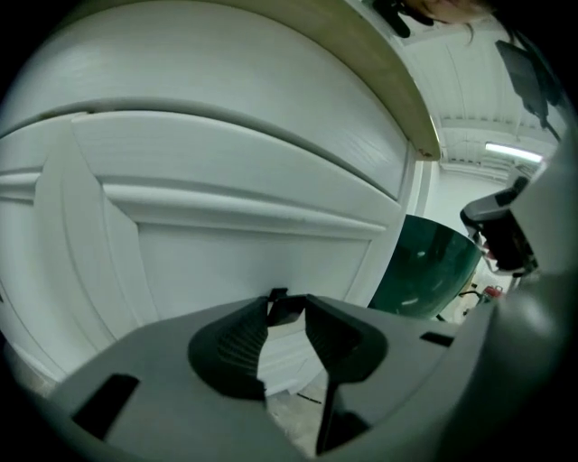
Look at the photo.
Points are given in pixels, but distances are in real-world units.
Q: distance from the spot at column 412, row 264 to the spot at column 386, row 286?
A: I'd say 203 millimeters.
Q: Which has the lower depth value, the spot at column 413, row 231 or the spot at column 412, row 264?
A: The spot at column 413, row 231 is closer.
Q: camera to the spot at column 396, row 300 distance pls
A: 603 millimeters or so.
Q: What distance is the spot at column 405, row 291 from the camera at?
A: 568 millimeters.
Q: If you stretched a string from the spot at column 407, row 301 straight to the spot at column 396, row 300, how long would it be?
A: Around 62 millimeters.
